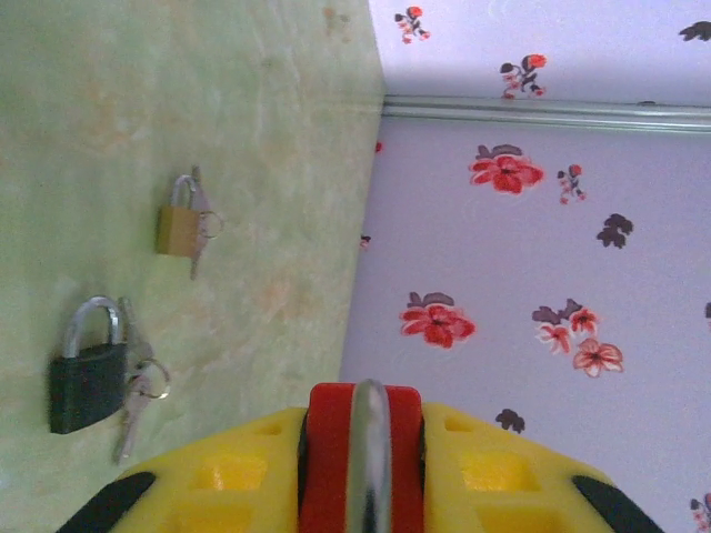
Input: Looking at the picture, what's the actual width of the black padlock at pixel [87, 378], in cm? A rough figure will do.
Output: 3 centimetres
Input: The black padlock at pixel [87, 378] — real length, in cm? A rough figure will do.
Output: 5 centimetres
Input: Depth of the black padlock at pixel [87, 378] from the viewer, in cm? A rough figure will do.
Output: 17 centimetres
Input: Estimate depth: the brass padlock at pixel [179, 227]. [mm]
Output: 219 millimetres
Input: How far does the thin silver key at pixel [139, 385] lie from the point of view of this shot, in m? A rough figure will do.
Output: 0.21 metres
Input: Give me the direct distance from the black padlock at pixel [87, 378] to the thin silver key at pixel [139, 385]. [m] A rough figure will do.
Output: 0.05 metres
